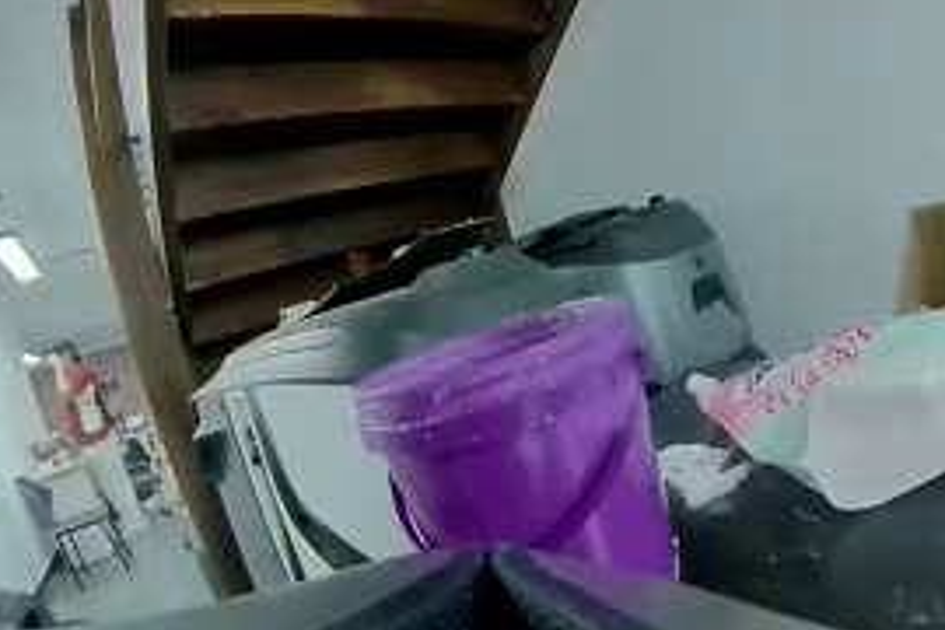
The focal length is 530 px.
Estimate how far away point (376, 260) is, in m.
1.841
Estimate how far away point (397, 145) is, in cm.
173.3
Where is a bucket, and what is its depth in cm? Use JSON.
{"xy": [512, 435], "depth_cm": 22.8}
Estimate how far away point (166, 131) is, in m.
1.084
